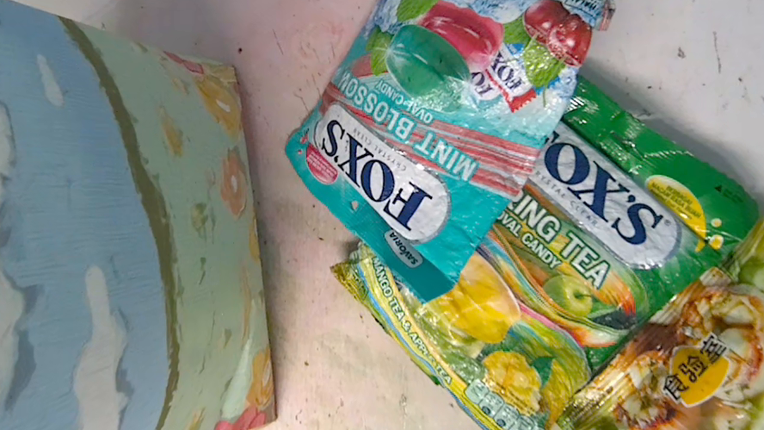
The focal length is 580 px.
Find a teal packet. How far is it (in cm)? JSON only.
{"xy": [414, 150], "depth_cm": 28.7}
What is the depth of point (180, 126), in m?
0.287
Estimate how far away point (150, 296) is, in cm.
23.2
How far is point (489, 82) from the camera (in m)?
0.269
